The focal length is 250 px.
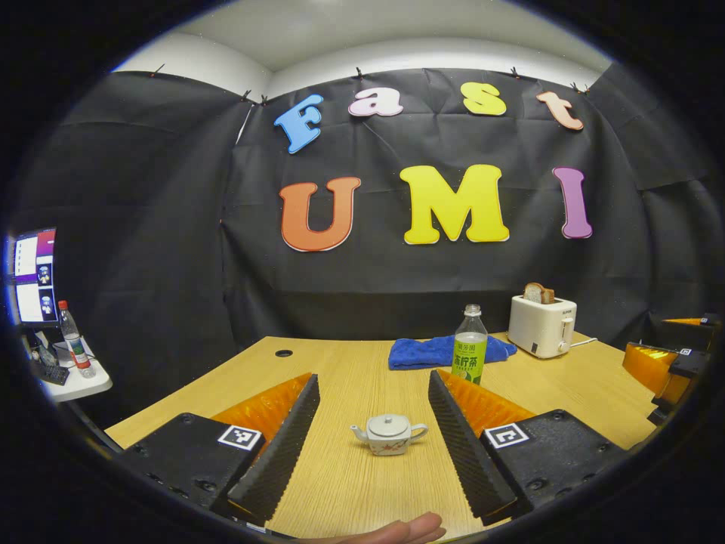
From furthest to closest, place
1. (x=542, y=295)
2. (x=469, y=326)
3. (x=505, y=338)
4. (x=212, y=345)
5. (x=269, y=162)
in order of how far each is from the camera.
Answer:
(x=269, y=162)
(x=212, y=345)
(x=505, y=338)
(x=542, y=295)
(x=469, y=326)

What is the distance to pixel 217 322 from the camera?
2.599 feet

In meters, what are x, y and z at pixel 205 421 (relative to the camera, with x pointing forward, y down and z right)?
(0.065, 0.069, -0.066)

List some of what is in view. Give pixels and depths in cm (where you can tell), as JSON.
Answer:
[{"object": "table", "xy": [342, 483]}, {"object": "lidded teapot", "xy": [388, 434], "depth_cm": 22.7}]

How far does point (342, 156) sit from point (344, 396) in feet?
2.847

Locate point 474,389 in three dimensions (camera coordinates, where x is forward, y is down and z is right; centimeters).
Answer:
(11.0, 7.5, 6.3)

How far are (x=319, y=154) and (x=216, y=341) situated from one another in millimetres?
909

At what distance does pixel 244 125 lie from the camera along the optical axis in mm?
880

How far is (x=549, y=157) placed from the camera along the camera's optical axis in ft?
1.932

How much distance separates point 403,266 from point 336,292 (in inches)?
9.28

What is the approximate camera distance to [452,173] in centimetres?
69.6

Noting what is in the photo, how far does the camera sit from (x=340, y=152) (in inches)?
31.98

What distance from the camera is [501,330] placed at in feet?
2.215

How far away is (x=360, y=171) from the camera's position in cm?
79.1

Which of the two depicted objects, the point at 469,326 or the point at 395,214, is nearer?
the point at 469,326

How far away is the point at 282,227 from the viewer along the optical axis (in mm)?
827

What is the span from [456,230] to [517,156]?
41.0 cm

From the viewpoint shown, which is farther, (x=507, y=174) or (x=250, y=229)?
(x=250, y=229)
